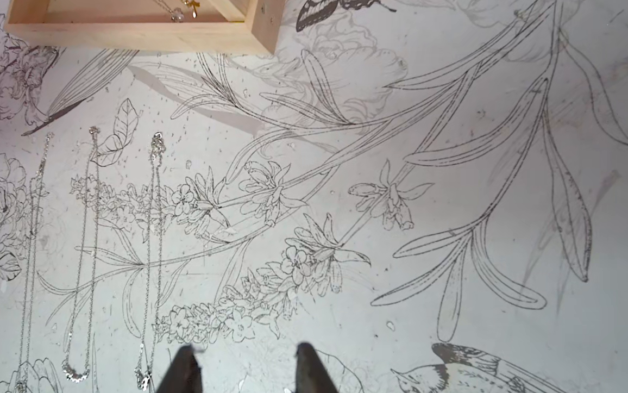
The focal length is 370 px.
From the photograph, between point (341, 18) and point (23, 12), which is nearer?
point (341, 18)

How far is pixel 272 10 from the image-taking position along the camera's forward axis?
0.817 ft

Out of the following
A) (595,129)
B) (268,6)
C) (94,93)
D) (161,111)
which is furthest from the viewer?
(94,93)

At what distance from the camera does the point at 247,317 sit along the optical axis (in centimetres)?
25.4

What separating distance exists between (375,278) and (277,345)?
0.248 feet

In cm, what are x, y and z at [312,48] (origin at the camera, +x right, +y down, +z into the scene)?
(-0.3, -9.8, 25.6)

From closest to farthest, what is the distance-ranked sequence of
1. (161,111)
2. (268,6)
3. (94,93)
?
1. (268,6)
2. (161,111)
3. (94,93)

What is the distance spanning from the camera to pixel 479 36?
0.228 metres

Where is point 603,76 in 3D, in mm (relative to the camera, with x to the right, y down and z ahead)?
(141, -57, 211)

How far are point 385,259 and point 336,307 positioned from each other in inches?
1.61

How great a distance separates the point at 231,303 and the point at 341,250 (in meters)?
0.085

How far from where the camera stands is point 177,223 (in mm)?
276

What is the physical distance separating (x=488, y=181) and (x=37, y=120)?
1.340 feet

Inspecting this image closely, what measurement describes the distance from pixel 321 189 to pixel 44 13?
0.366 meters

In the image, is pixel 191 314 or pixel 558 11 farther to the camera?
pixel 191 314

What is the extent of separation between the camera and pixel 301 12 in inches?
10.25

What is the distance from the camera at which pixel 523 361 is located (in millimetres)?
212

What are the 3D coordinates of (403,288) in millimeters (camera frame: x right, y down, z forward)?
(48, 48, 229)

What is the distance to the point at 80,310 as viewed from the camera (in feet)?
0.975

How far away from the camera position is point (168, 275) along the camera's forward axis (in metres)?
0.275

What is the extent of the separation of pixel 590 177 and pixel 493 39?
0.082 metres

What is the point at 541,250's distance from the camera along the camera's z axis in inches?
8.40

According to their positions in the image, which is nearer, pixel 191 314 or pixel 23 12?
pixel 191 314
